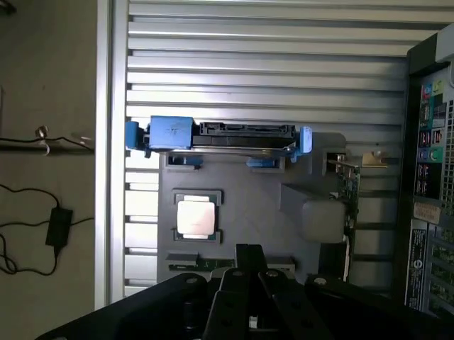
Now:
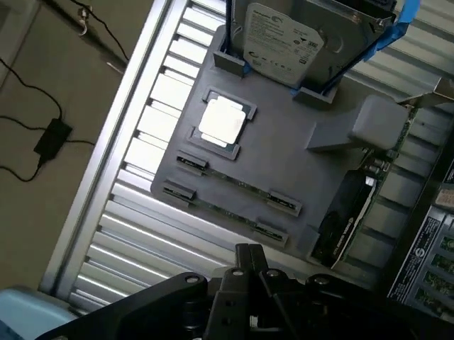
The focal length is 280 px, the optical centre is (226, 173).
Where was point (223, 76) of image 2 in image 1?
[182, 174]
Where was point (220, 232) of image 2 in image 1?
hidden
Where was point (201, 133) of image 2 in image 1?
[182, 234]
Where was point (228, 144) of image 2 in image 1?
[208, 235]
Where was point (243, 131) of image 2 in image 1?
[218, 217]
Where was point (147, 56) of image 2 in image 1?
[109, 178]
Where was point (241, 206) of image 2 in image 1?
hidden
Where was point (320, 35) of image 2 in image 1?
[244, 156]
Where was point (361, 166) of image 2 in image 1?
hidden
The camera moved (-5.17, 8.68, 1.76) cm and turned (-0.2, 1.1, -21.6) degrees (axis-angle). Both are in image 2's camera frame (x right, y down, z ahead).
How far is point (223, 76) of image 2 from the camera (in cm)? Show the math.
Same point in image 1: (182, 174)
Lens distortion: small
With the camera's turn undone = (182, 174) rotated by (0.2, -1.1, 21.6) degrees = (180, 156)
Shift in y = 156 - 76 = 80 px
Pixels from centre = 156 - 173 = -17 px
Depth = (focal length * move down - pixels from centre * move ahead) / shift = (280 * 8.68 - (-17) * 1.76) / 80 = (2430.4 - (-29.92)) / 80 = 2460.32 / 80 = 30.8 cm
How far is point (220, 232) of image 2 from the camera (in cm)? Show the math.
Same point in image 1: hidden, so can't triangulate
Estimated depth ≈ 32.3 cm
